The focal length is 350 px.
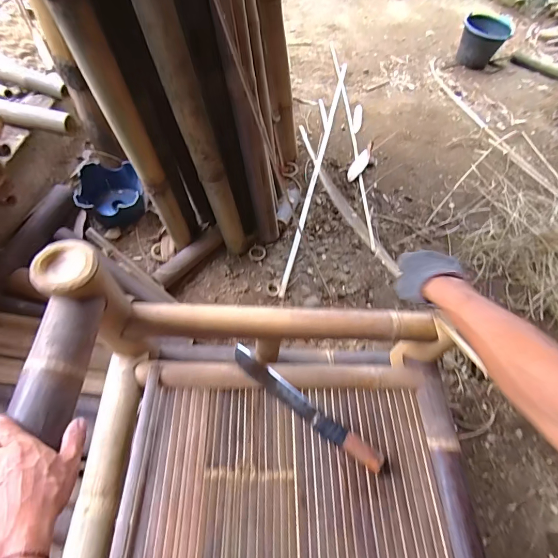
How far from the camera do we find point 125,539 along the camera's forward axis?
0.550 meters

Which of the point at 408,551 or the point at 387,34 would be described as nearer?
the point at 408,551

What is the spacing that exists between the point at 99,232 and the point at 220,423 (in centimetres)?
85.3

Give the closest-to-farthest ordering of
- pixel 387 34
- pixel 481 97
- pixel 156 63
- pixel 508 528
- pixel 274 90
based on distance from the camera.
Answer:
pixel 156 63 → pixel 508 528 → pixel 274 90 → pixel 481 97 → pixel 387 34

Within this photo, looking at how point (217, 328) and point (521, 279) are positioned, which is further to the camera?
point (521, 279)

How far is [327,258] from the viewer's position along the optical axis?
1254 mm

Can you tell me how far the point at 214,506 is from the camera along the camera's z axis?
1.931ft

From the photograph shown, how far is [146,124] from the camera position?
2.893 feet

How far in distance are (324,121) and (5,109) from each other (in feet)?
4.054

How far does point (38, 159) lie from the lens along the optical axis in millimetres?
1180

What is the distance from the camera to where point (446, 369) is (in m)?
1.071

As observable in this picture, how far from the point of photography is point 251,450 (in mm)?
642

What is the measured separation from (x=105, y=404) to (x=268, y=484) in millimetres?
334

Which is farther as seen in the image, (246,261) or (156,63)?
(246,261)

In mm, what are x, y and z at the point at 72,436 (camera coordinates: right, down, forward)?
(-235, 180, 393)

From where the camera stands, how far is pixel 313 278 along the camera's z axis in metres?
1.200

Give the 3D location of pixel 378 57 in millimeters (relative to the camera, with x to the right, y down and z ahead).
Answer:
(580, -1292, 2015)

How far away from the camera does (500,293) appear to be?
1.243m

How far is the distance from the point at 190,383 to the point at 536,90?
2.407m

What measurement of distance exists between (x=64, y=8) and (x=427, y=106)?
170.5 centimetres

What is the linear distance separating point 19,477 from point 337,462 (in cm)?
49.4

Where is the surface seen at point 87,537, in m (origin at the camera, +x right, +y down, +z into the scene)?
(-0.301, 0.405, 0.542)

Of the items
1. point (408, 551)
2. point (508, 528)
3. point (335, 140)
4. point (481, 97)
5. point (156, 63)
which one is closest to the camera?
point (408, 551)
